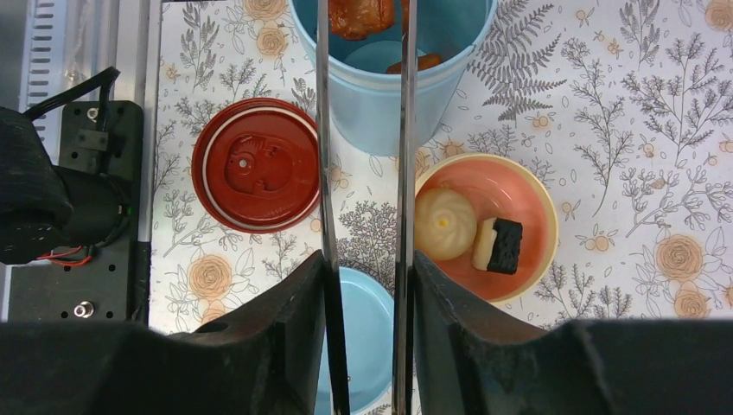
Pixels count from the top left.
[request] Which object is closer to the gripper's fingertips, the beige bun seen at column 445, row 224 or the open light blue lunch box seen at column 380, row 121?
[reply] The open light blue lunch box.
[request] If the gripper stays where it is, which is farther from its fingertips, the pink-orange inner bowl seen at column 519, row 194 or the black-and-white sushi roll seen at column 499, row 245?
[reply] The pink-orange inner bowl.
